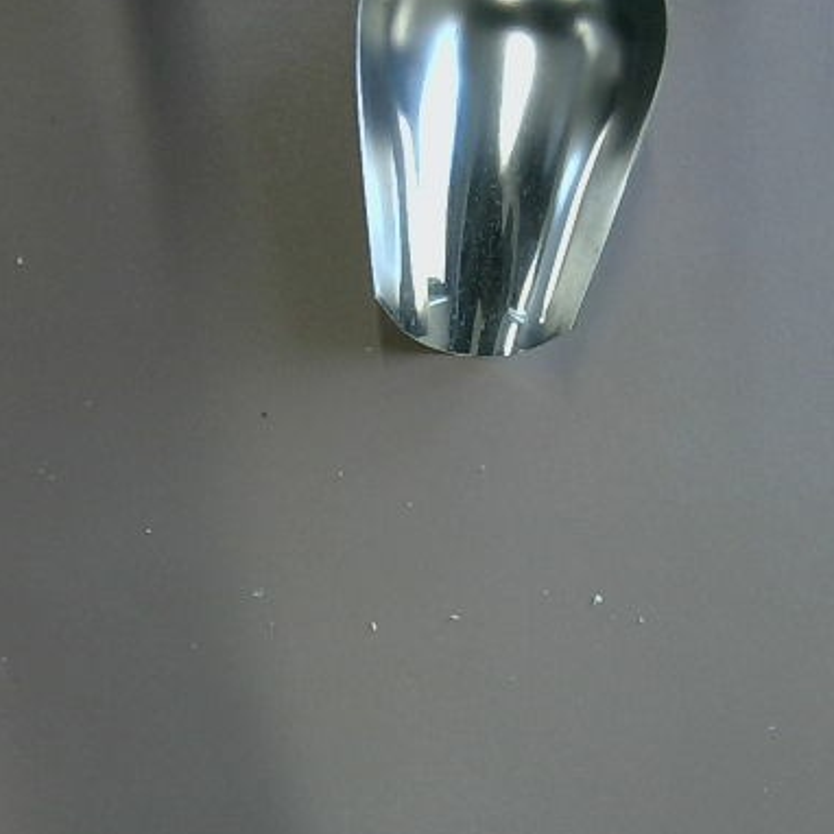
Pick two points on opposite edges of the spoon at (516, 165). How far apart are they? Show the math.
Actual size: about 8.7 cm
Edge pixels: (363, 165), (632, 165)
Apparent size = 632 - 363 = 269 px
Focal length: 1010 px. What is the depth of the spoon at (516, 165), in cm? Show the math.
Depth = focal length * actual size / apparent size = 1010 * 8.7 / 269 = 32.7 cm
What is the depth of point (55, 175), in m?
0.342
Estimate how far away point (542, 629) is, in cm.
36.0
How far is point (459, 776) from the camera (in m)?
0.362
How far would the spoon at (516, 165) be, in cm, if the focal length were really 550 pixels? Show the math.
Depth = focal length * actual size / apparent size = 550 * 8.7 / 269 = 17.8 cm
